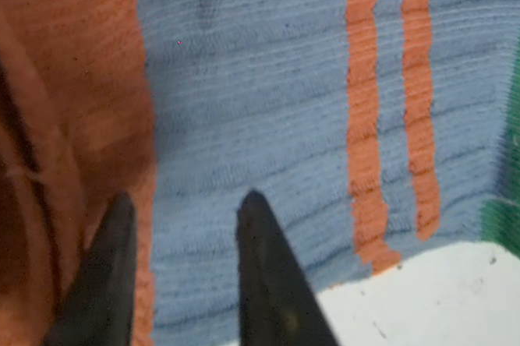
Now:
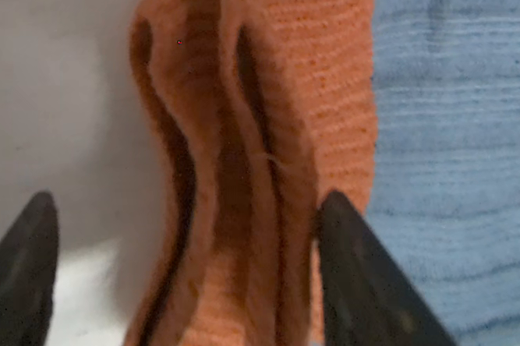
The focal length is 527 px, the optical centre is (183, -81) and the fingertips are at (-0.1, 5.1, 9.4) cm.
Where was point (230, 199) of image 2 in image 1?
[3, 217]
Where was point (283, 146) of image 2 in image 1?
[38, 153]
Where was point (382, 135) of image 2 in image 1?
[161, 119]
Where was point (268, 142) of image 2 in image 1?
[25, 153]
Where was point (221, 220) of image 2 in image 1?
out of view
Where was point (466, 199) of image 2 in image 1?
[254, 164]
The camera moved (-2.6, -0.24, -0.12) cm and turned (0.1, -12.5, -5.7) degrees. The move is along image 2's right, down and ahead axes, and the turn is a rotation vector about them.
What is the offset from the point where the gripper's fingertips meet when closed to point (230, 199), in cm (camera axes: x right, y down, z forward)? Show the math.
Same point in image 1: (3, 217)
Lens distortion: small
Corrected for the turn = (3, 217) rotated by (-0.1, 12.5, 5.7) degrees = (97, 189)
Disparity in x = 97 - 230 = -133 px
Pixels from centre = 97 - 183 = -86 px
Depth = (focal length · move right - pixels from centre · move ahead) / disparity = (527 · (-2.6) - (-86) · (-0.12)) / (-133) = (-1370.2 - 10.32) / (-133) = -1380.52 / (-133) = 10.4 cm
Right of the camera ≈ 0.9 cm
Down from the camera ≈ 5.2 cm
Offset = (right, down, depth) - fingertips = (0.9, 5.2, 10.4) - (-0.1, 5.1, 9.4) = (1.0, 0.1, 1.0) cm
Between the fingers? maybe
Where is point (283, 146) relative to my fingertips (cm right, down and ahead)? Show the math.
Same point in image 1: (38, 153)
Lens distortion: small
Corrected for the turn = (38, 153) rotated by (-0.1, 12.5, 5.7) degrees = (135, 136)
Disparity in x = 135 - 283 = -148 px
Pixels from centre = 135 - 183 = -48 px
Depth = (focal length · move right - pixels from centre · move ahead) / disparity = (527 · (-2.6) - (-48) · (-0.12)) / (-148) = (-1370.2 - 5.76) / (-148) = -1375.96 / (-148) = 9.3 cm
Right of the camera ≈ 1.8 cm
Down from the camera ≈ 3.8 cm
Offset = (right, down, depth) - fingertips = (1.8, 3.8, 9.3) - (-0.1, 5.1, 9.4) = (1.9, -1.3, -0.1) cm
Between the fingers? maybe
